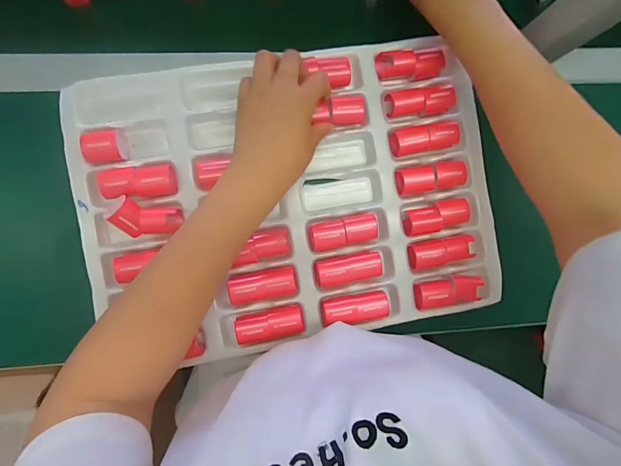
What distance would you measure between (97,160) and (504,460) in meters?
0.420

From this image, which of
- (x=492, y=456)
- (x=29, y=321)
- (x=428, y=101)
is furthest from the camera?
(x=29, y=321)

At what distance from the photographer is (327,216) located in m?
0.398

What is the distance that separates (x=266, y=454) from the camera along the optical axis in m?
0.208

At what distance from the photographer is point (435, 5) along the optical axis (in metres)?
0.370

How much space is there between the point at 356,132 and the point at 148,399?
33.5 centimetres

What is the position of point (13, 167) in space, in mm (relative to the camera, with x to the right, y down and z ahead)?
(-469, -104, 563)

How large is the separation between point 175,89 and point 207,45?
281mm

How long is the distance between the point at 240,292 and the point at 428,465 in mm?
238

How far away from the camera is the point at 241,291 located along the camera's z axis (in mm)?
380

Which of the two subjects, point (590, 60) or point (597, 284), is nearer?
point (597, 284)

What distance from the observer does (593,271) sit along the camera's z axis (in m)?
0.262

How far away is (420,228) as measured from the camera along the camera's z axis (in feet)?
1.309

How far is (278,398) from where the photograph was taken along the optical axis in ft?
0.827

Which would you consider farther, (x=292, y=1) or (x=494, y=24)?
(x=292, y=1)

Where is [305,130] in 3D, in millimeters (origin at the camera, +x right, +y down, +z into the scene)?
(-5, -96, 332)

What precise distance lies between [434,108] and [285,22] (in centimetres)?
36.2

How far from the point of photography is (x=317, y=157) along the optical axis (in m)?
0.408

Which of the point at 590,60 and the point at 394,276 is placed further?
the point at 590,60

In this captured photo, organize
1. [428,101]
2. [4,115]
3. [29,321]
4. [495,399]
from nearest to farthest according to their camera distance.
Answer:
[495,399] < [428,101] < [4,115] < [29,321]

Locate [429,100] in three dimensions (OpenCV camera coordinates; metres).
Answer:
(0.134, -0.149, 0.401)

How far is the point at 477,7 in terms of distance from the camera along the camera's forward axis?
0.354 meters

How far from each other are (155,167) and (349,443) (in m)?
0.314
